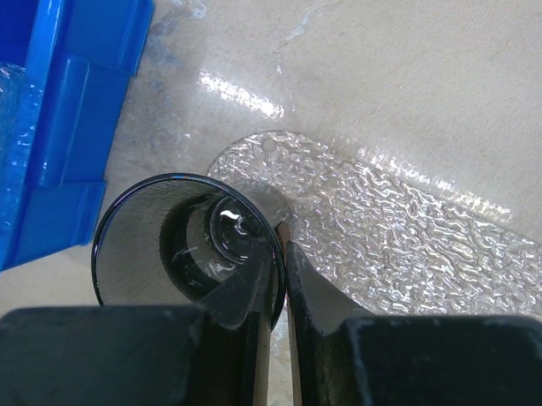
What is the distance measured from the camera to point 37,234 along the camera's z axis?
8.50 inches

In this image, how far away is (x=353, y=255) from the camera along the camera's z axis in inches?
9.36

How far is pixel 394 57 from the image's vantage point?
21.9 cm

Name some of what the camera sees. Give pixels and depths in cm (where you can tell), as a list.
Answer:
- cup (150, 248): 17.6 cm
- clear tray (417, 230)

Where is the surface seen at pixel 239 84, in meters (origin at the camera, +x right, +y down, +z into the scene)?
(-0.021, -0.081, 0.240)

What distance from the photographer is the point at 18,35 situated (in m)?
0.236

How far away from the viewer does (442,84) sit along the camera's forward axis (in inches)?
8.49

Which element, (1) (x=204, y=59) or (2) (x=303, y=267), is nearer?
(2) (x=303, y=267)

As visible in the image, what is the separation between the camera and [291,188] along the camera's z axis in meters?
0.241

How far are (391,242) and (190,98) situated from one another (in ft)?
0.563

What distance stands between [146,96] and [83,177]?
7.2 centimetres

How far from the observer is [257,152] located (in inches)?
9.53

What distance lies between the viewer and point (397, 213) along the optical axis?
0.752 feet

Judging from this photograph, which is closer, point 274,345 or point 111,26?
point 111,26

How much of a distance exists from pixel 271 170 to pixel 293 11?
0.105 meters

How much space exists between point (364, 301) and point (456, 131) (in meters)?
0.180

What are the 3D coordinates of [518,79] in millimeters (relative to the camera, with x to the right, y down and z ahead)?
(152, -76, 207)
